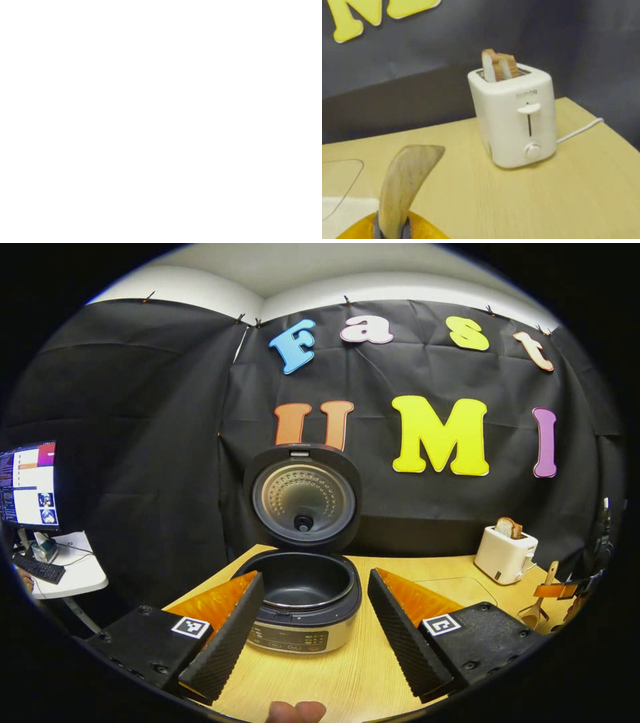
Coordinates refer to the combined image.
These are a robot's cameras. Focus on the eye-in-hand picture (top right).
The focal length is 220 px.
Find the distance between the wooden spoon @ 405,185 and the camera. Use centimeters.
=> 10.2 cm
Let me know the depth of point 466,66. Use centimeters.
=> 54.2 cm
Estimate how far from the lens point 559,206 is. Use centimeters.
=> 26.7 cm
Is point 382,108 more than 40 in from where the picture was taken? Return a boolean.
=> false
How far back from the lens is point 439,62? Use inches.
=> 20.9 in
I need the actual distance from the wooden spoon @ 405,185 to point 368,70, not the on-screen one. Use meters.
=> 0.538 m
